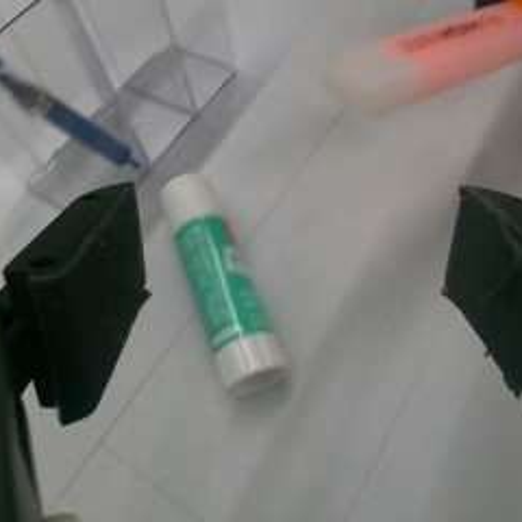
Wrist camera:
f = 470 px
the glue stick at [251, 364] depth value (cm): 16.8
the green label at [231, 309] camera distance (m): 0.178
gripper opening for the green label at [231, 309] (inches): 0.9
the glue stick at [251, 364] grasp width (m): 0.022
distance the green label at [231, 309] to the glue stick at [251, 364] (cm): 2.2
